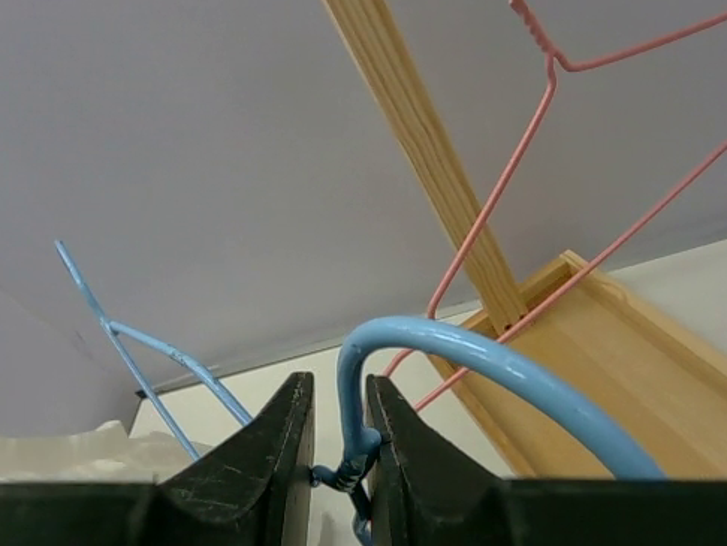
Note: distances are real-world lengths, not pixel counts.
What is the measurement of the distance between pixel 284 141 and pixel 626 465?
2.275ft

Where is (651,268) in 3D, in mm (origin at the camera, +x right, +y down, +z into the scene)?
(372, -5, 773)

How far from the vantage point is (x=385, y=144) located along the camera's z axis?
73.0cm

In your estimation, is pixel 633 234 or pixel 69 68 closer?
pixel 69 68

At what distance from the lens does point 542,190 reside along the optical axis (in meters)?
0.76

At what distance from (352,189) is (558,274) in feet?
0.96

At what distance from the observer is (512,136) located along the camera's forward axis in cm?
70.8

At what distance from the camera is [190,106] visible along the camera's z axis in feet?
2.32

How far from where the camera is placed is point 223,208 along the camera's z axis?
0.81 metres

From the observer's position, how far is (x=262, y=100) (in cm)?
69.7

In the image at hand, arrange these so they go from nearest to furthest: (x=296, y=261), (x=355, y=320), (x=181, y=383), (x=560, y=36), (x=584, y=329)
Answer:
(x=560, y=36)
(x=584, y=329)
(x=296, y=261)
(x=355, y=320)
(x=181, y=383)

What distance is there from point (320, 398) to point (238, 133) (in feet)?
1.33

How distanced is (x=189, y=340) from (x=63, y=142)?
0.40m

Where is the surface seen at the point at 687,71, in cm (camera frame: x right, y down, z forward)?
(34.4, -21.4, 64.5)

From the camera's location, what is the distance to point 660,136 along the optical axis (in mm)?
699

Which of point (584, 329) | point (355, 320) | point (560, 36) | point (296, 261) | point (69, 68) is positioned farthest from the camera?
point (355, 320)

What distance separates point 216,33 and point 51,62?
0.20m

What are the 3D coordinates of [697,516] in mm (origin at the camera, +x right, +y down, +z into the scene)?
(18, 13, 32)

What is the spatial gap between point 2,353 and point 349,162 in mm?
648

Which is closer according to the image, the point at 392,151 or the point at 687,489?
the point at 687,489

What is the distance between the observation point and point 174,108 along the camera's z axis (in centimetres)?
70.9

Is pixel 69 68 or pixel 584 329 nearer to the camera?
pixel 69 68

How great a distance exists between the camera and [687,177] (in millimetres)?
730
